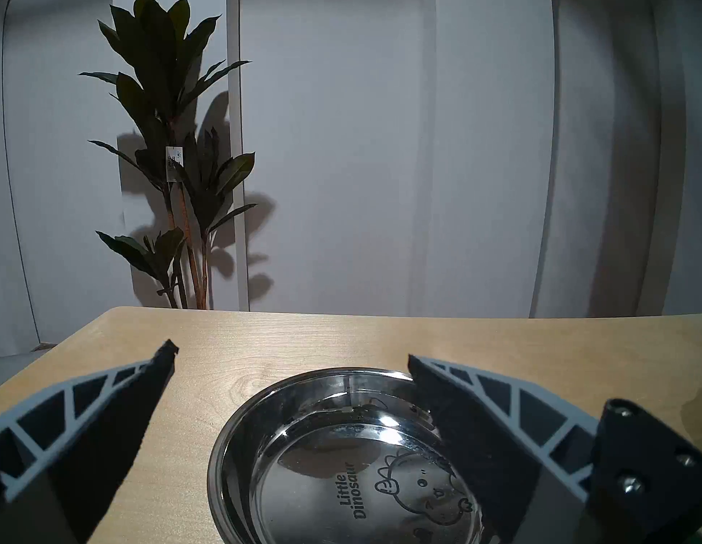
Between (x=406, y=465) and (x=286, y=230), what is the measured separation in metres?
1.446

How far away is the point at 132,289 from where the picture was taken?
164.7 cm

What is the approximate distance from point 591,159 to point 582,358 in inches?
64.20

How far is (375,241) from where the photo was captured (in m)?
1.656

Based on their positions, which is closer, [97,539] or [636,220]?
[97,539]

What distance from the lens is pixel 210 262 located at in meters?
1.457

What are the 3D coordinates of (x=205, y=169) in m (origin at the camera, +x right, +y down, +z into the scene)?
(-0.544, -0.390, 1.257)

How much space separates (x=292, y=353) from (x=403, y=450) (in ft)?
0.572

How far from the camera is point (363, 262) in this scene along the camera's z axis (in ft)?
5.523

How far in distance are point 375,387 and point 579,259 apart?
6.061 ft

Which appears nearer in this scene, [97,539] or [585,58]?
[97,539]

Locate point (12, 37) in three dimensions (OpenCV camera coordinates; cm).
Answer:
(-167.6, -120.0, 121.6)

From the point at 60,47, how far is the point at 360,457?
2092mm

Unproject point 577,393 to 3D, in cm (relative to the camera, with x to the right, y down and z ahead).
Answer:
(22.7, 12.0, 34.2)

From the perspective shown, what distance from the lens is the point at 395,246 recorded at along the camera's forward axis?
1.668 metres

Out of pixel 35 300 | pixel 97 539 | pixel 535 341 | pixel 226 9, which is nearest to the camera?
pixel 97 539

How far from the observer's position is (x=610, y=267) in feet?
5.846

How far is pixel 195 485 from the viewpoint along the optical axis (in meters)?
0.222

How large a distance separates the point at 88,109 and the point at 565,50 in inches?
87.93

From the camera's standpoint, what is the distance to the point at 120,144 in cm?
129.4

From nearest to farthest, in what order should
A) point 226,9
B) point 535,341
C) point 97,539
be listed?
point 97,539, point 535,341, point 226,9

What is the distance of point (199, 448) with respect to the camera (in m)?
0.255

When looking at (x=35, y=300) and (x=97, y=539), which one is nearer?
(x=97, y=539)
